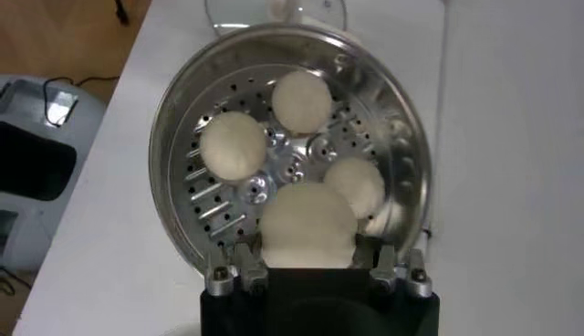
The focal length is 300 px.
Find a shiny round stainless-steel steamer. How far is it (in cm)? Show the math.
Pixel: (210, 208)
Endpoints: (150, 152), (424, 137)
Span in pixels = sqrt((424 - 150)^2 + (152 - 137)^2) = 274 px
Real span ≈ 28.7 cm
Depth = focal length * real span / span in pixels = 300 * 28.7 / 274 = 31.4 cm
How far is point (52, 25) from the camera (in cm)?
118.3
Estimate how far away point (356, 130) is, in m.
0.381
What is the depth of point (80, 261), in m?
0.421
